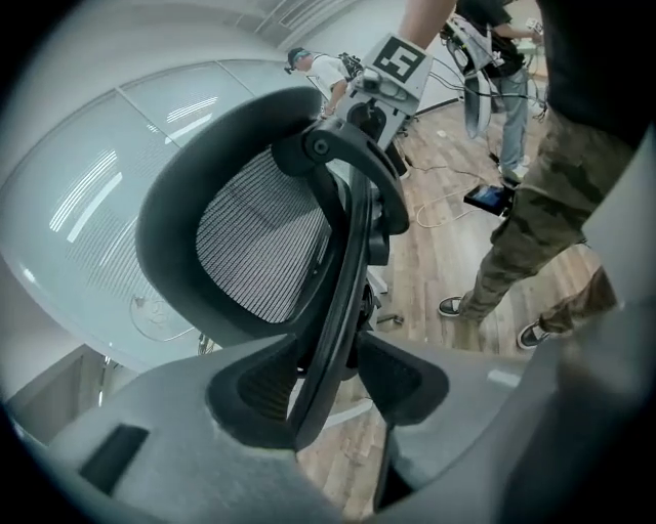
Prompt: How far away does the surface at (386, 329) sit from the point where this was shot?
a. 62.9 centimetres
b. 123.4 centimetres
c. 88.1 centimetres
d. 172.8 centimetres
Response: c

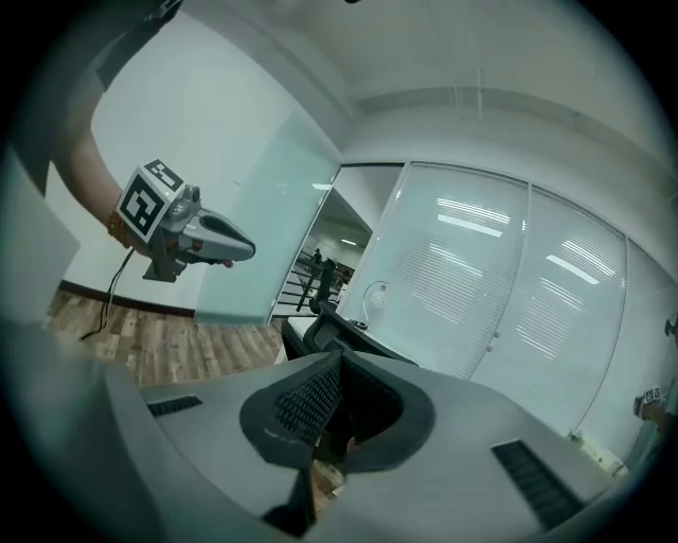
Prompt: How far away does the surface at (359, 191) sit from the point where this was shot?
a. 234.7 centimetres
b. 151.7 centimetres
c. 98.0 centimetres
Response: a

